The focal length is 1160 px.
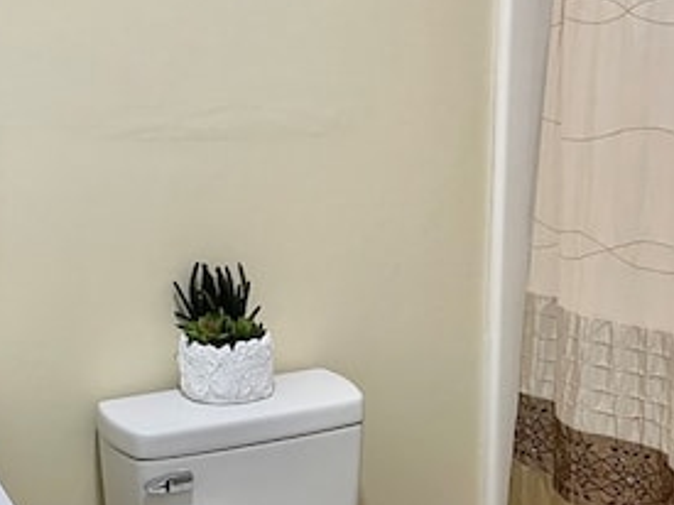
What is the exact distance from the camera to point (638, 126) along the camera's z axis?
1.83 m

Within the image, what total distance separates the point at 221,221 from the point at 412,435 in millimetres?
564

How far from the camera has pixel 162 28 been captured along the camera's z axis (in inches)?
69.2

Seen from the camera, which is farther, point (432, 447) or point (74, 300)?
point (432, 447)

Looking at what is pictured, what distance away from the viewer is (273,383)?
1.84 m

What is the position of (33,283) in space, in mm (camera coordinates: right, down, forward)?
(-460, 47, 1727)

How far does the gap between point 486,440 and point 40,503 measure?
85 centimetres

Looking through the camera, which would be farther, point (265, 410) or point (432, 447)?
point (432, 447)

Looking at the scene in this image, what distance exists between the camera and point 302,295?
196 centimetres

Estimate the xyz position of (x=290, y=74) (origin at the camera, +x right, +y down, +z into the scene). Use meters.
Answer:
(-0.08, -0.29, 1.88)

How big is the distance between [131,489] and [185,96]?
0.60 meters

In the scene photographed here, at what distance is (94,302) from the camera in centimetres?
178

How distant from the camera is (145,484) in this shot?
1701 millimetres

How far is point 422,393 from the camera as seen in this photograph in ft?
6.96

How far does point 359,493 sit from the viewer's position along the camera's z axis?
2.05 meters

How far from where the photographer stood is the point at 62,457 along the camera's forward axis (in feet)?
5.90

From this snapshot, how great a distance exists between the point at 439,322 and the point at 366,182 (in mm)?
306

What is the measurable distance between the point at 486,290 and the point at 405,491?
1.30 ft

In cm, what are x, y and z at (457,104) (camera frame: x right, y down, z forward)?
(21, -26, 205)

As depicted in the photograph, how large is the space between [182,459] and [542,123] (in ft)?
2.81

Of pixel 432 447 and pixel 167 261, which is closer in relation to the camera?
pixel 167 261
